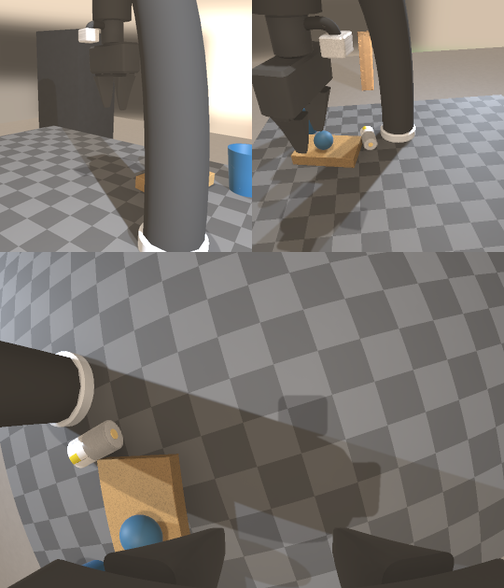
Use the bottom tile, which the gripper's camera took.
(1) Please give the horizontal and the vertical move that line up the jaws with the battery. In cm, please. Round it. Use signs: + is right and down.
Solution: [-19, -4]
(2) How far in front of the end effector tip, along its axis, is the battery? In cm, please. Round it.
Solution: 11
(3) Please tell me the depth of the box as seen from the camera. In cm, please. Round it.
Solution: 25
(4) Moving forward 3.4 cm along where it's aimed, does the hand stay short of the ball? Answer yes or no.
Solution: yes
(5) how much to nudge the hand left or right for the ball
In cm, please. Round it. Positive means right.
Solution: -12
